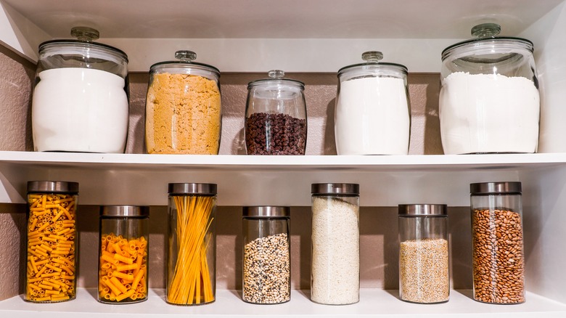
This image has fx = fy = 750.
**Can you tell how far the penne pasta jar located at column 51, row 242 is from the camera (metres)? Tell me briefly.**
Depth: 1.59 meters.

**What gripper opening do I need for the penne pasta jar located at column 51, row 242 (metres)? Tell me briefly.**
Approximately 0.11 meters.

**Looking at the picture, what's the actual width of the round glass canister located at column 490, row 94 (metres)? Tell me briefly.**
About 0.21 meters, judging by the image.

